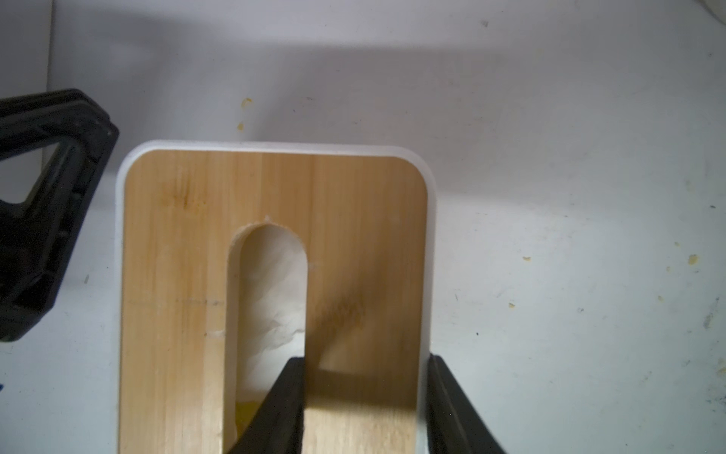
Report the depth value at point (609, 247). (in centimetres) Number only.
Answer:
17.1
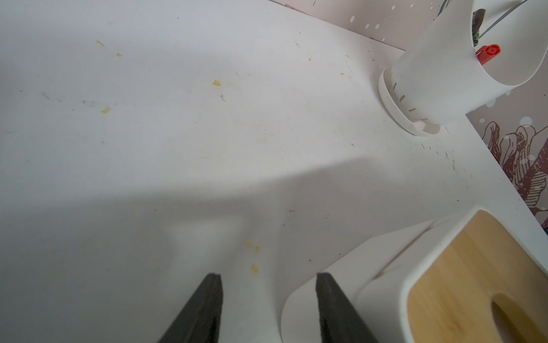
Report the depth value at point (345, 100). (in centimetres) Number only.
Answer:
27.8
